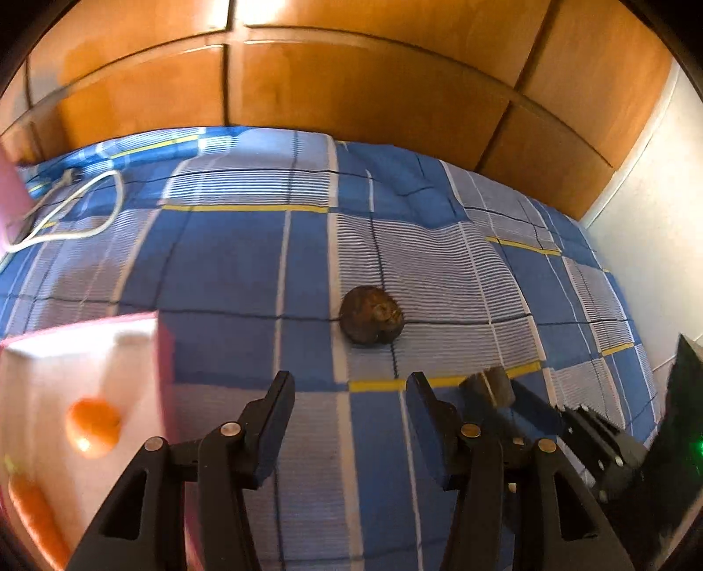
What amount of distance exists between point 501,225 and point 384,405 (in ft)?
0.881

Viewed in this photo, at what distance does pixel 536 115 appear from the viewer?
0.263 metres

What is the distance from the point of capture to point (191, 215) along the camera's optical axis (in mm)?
203

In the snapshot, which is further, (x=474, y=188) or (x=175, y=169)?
(x=474, y=188)

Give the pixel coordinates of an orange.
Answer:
(93, 433)

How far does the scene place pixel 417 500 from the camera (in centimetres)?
12.5

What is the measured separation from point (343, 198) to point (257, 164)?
10.2 cm

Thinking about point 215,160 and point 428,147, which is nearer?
point 215,160

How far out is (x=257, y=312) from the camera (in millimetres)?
173

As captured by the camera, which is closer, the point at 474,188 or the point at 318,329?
the point at 318,329

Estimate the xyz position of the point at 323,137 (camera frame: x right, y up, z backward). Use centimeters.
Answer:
(-3.1, 19.9, -27.3)

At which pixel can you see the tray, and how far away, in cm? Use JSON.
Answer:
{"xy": [162, 351], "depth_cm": 12.3}

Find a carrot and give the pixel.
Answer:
(37, 518)

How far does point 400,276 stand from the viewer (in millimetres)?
211

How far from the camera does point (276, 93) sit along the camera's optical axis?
0.246m

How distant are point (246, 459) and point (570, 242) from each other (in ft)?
1.670

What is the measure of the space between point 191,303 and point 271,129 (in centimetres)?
24.4

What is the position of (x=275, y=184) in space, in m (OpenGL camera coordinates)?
(-0.070, 0.116, -0.232)

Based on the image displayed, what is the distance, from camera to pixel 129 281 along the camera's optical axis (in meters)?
0.156

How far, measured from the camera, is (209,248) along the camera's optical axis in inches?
7.49
